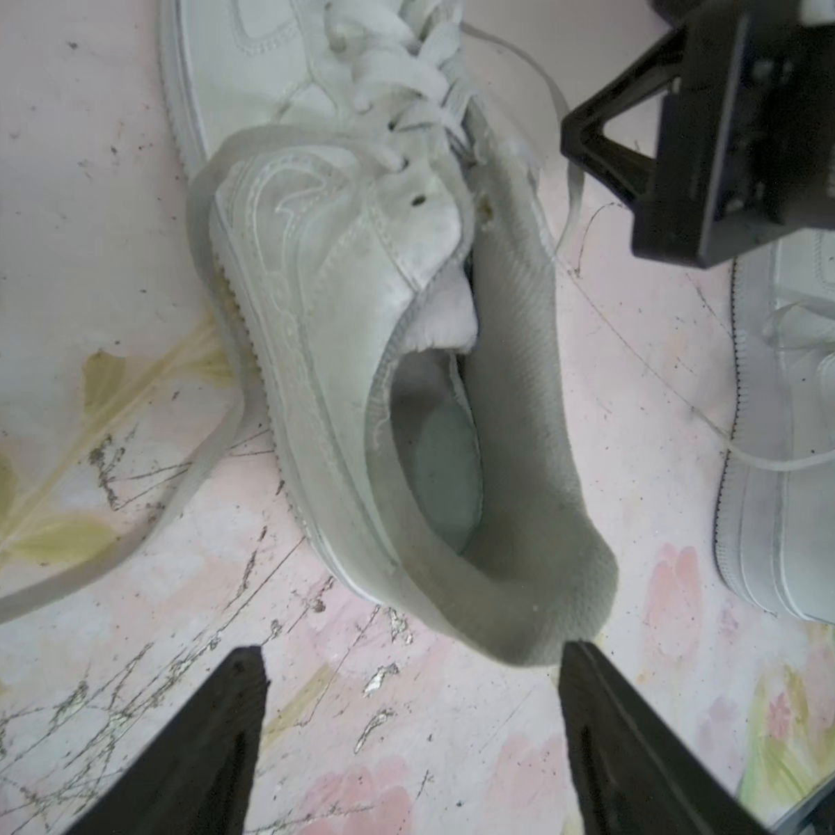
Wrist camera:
Euclidean distance, fingertips → the shoe at (x=368, y=227) (centimeters)? Just the number.
=> 9.3
